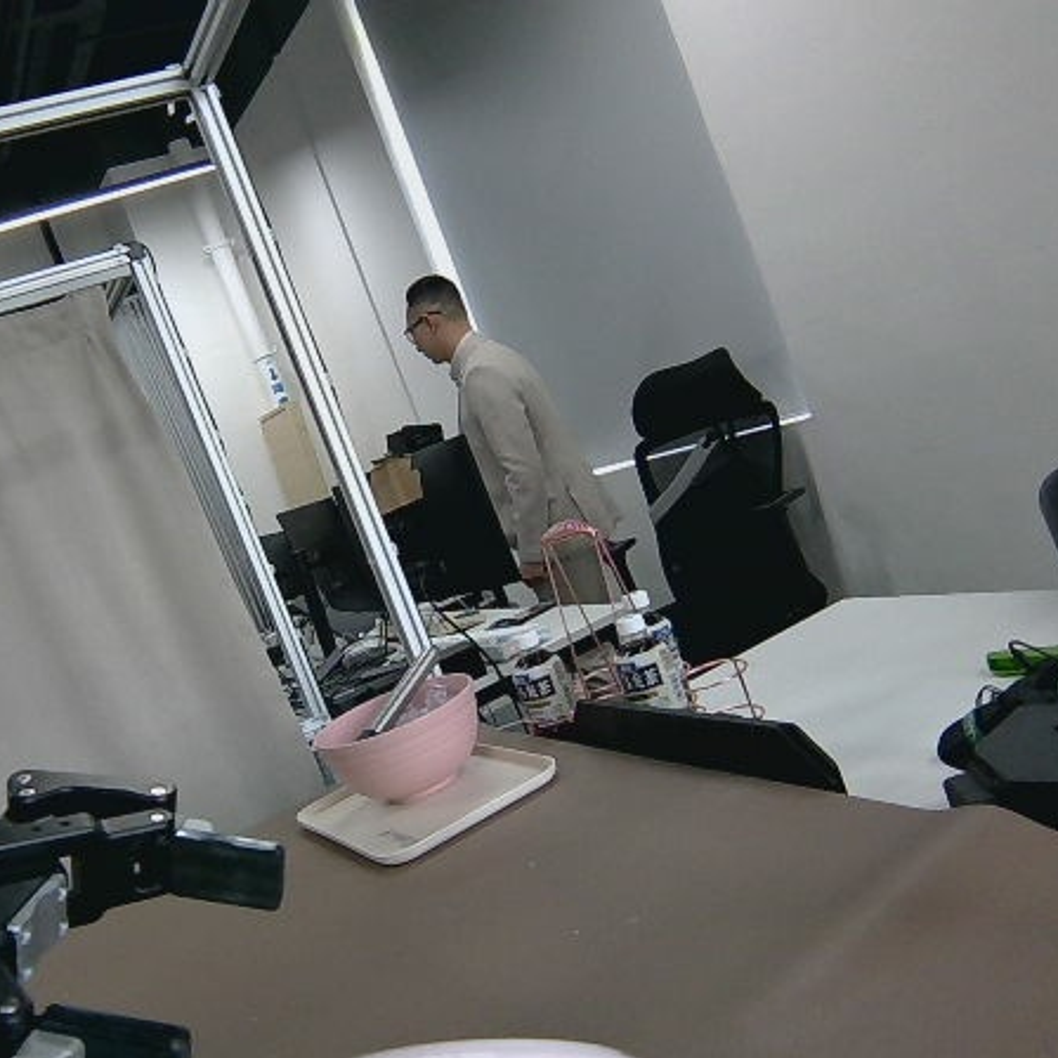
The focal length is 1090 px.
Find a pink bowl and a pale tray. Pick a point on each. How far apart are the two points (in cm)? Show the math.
Pink bowl: pixel (407, 761), depth ≈ 118.7 cm
Pale tray: pixel (386, 832), depth ≈ 115.1 cm
Gap across the image ≈ 7.2 cm
Depth gap = 118.7 - 115.1 = 3.6 cm
Straight-line distance = √(gap across the image² + depth gap²) = √(7.2² + 3.6²) = 8.0 cm
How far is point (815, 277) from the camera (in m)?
3.060
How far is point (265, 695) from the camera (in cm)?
201.2
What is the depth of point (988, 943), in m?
0.599
